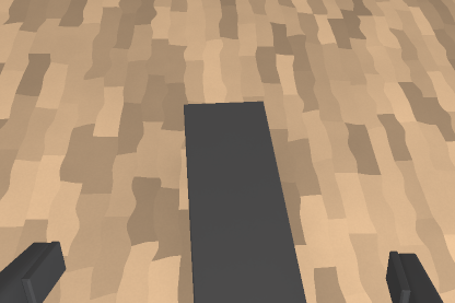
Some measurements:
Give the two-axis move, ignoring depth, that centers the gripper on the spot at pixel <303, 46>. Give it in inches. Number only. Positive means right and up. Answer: (0.9, 0.9)
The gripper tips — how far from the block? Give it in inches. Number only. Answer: 0.9
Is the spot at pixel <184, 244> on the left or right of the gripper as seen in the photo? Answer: left
